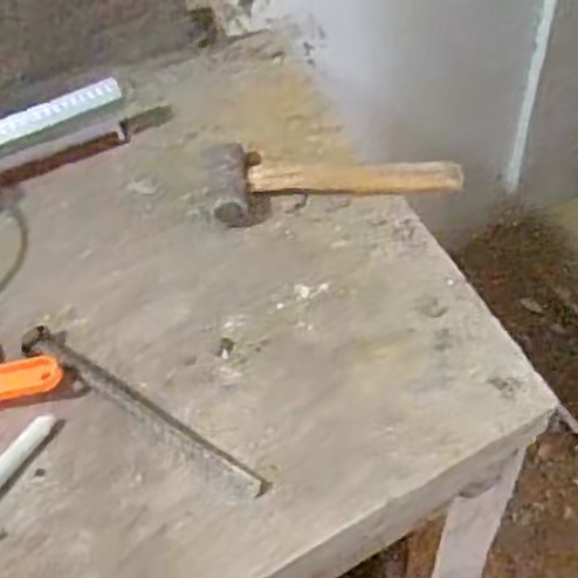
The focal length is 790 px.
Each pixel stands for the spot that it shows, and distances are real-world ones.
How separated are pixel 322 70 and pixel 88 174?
1.205 ft

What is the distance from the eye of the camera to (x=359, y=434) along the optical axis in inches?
26.31

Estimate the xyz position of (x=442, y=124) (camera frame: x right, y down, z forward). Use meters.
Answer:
(0.246, -0.263, 1.250)

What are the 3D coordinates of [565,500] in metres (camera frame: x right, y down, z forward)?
(0.456, 0.348, 1.282)

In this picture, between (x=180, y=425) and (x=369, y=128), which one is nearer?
(x=180, y=425)

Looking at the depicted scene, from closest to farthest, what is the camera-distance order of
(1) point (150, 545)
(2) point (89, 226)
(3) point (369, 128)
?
(1) point (150, 545), (2) point (89, 226), (3) point (369, 128)

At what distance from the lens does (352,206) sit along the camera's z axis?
2.665 ft

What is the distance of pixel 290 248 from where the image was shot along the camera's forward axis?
0.789 meters

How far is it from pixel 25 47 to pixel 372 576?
89.2cm

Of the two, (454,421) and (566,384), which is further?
(566,384)

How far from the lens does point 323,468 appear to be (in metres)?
0.657

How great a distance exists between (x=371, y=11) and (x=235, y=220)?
0.422 meters

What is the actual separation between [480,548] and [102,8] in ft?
2.991

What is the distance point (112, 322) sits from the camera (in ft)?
2.489

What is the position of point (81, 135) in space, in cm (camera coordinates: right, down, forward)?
(-22.2, -16.6, 87.1)

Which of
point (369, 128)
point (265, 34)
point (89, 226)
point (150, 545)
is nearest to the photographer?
point (150, 545)

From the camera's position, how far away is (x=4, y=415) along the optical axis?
2.317 feet

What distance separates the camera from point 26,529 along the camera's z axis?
2.155ft

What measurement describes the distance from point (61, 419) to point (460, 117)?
0.824 m

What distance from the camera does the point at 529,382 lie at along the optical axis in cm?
69.2

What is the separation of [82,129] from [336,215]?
0.295 metres

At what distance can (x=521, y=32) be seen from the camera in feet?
3.842

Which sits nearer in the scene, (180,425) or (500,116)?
(180,425)
